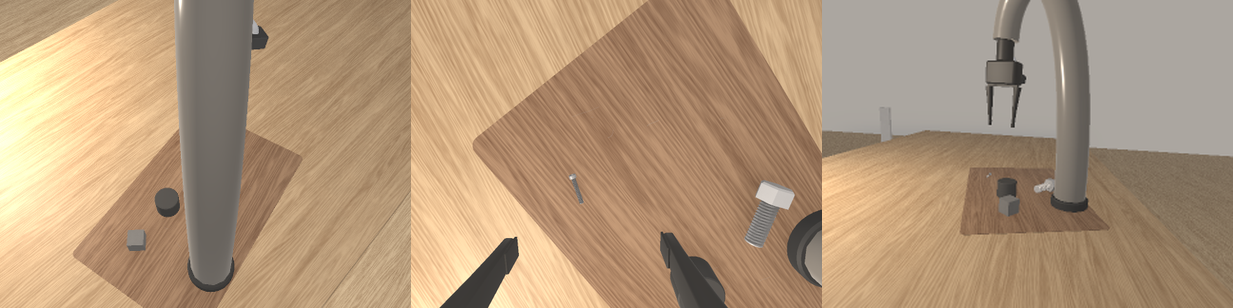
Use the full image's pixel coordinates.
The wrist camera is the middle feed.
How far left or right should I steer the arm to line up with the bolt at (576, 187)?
left by 2.2 cm

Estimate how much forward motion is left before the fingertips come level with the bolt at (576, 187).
15.4 cm

